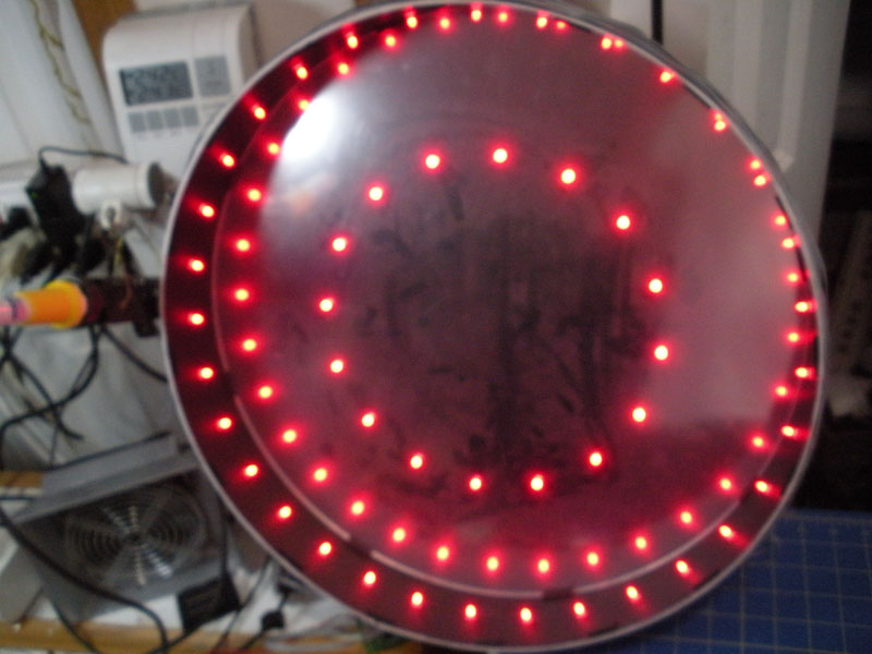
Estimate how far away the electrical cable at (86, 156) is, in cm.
84.0
